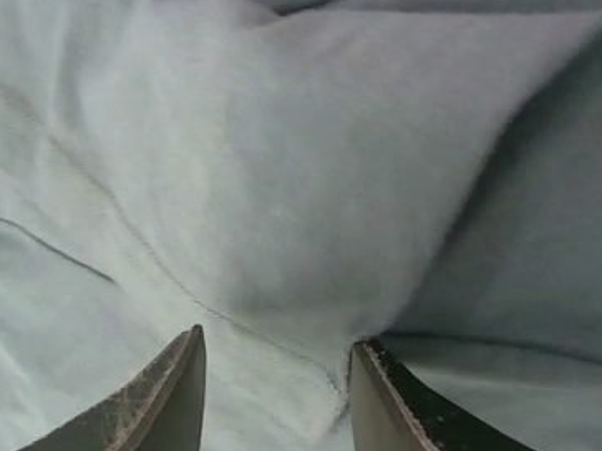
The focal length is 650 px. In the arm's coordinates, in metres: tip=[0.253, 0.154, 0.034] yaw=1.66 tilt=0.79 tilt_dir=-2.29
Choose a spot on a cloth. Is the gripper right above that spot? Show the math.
Cloth: at (304, 106)
Where the gripper would land: (287, 339)
Gap right in the image ≈ 0.009 m
Gap up in the image ≈ 0.054 m
Image right, in the arm's axes = (cos(yaw), sin(yaw)) = (cos(1.66), sin(1.66)) = (-0.089, 0.996)
Image up, in the arm's axes = (-sin(yaw), cos(yaw)) = (-0.996, -0.089)
Move = gap right * image right + gap up * image up = 0.009 * (-0.089, 0.996) + 0.054 * (-0.996, -0.089) = (-0.055, 0.004) m
Goal = tip + move = (0.253, 0.154) + (-0.055, 0.004) = (0.198, 0.158) m
Distance to move = sqrt((-0.055)^2 + 0.004^2) = 0.055 m
Lined up (within 0.02 m)? 0.055 >= 0.02, so no
